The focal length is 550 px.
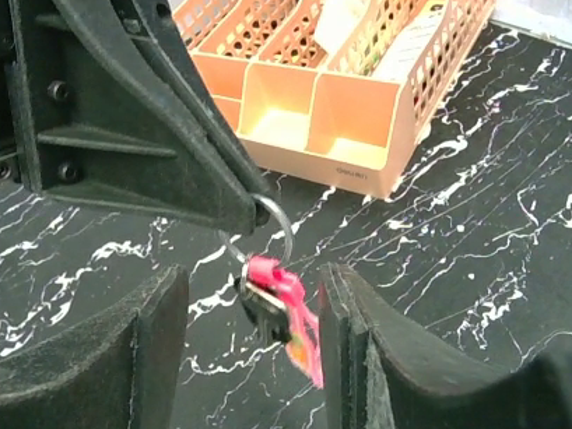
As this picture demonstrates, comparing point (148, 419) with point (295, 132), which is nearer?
point (148, 419)

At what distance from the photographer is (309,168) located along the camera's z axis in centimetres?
53.4

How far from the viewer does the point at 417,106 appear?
52.4cm

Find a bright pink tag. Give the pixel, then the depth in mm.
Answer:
(299, 319), 202 mm

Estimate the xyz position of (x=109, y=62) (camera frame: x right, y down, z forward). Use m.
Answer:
(-0.054, -0.047, 0.168)

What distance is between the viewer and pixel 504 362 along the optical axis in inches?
15.51

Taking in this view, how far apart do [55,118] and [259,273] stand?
8.9 cm

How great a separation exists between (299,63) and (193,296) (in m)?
0.30

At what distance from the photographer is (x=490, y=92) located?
567mm

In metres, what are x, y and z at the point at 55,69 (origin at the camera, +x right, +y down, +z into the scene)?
(-0.077, -0.049, 0.182)

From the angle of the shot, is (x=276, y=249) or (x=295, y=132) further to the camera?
(x=295, y=132)

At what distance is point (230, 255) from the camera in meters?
0.52

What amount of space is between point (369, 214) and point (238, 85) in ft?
0.65

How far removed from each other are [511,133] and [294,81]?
214 mm

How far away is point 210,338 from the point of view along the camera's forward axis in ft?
1.53

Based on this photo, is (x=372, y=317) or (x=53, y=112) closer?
(x=372, y=317)

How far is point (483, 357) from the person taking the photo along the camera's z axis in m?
0.40

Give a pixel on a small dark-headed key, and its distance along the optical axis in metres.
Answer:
[270,302], 0.201 metres

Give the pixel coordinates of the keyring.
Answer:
[265,215]

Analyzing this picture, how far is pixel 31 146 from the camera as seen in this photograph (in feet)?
0.61
